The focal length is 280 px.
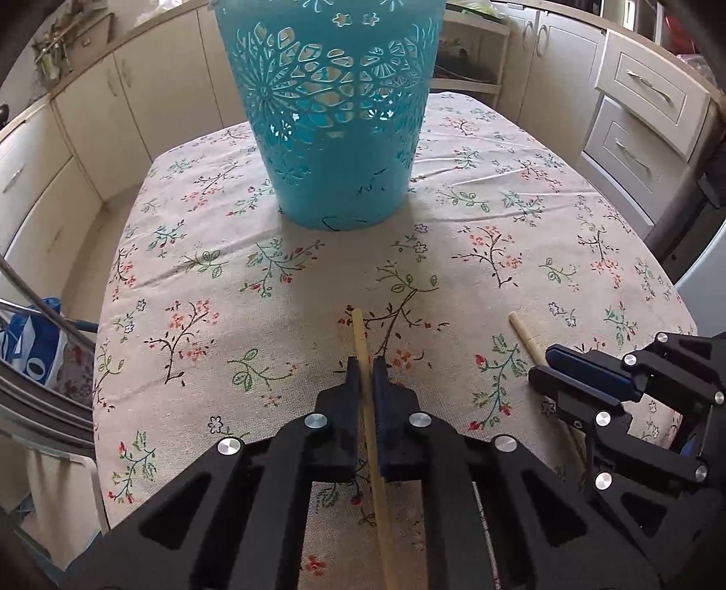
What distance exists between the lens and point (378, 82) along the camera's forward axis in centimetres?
10.0

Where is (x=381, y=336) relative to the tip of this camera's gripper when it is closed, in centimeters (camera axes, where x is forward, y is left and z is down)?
(1.1, -1.1, -1.4)

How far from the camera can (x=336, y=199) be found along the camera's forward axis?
160 mm

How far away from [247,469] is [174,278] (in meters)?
0.151

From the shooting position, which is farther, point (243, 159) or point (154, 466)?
point (243, 159)

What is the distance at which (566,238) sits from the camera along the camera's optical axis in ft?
0.597

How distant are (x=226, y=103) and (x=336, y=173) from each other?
3.614 ft

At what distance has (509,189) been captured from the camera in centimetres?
21.5

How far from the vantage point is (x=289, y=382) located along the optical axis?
127mm

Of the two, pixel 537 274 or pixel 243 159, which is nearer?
pixel 537 274

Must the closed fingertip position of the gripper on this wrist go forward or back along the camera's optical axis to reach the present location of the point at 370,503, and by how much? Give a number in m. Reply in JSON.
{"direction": "back", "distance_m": 0.036}

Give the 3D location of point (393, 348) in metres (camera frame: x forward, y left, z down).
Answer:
(0.138, -0.016, 0.027)

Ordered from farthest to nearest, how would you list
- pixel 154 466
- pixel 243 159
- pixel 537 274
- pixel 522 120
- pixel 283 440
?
pixel 522 120 → pixel 243 159 → pixel 537 274 → pixel 154 466 → pixel 283 440

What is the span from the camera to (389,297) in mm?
154

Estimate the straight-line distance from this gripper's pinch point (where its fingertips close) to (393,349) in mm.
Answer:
19

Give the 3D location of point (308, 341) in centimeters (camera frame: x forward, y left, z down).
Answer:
(13.9, 2.7, 2.4)

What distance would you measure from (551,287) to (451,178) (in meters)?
0.127

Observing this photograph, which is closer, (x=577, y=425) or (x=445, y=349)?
(x=577, y=425)

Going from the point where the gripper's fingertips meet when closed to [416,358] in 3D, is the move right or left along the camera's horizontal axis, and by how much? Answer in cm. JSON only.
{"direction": "right", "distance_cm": 2.8}

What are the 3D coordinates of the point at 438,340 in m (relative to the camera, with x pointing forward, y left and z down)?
(0.139, -0.040, 0.023)

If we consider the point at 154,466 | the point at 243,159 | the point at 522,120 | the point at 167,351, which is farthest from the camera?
the point at 522,120

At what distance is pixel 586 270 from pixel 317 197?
20.4cm

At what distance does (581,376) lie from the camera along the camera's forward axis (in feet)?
0.336

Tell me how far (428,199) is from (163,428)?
0.233m

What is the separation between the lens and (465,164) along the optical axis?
23.6 cm

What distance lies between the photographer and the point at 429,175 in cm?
22.2

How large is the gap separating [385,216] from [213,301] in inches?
4.92
